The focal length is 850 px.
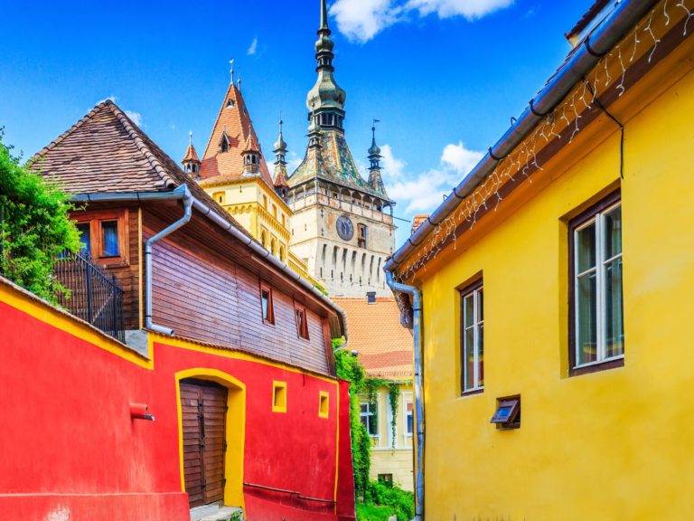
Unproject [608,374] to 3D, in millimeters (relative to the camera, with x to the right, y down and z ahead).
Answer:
(1547, 677, 5094)

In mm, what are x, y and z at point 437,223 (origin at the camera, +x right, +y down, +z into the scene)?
(896, -362, 8437)

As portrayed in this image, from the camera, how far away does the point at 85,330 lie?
8.11m

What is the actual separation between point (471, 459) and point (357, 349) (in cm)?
3388

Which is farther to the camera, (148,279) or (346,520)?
(346,520)

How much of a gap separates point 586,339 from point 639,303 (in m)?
0.95

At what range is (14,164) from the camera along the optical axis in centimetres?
844

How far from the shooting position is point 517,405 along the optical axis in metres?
6.68

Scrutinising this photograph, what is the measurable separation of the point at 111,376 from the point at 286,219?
65.2m

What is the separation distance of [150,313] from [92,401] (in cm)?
328

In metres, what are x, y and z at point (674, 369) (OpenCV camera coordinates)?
(1.65, 0.55, 4.34)

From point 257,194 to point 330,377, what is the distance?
4705 cm

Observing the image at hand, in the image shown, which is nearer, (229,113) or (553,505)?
(553,505)

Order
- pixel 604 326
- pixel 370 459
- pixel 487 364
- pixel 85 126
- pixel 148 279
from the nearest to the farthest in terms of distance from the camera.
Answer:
pixel 604 326 < pixel 487 364 < pixel 148 279 < pixel 85 126 < pixel 370 459

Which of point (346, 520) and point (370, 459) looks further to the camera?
point (370, 459)

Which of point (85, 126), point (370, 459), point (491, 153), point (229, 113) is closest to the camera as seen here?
point (491, 153)

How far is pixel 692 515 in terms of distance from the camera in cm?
412

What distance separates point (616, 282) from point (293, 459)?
12.0 metres

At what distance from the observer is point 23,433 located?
21.7 ft

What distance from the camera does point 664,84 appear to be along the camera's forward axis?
4.51 m

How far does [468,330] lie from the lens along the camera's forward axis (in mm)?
8568

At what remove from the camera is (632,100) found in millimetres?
4791

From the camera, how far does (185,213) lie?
38.0ft
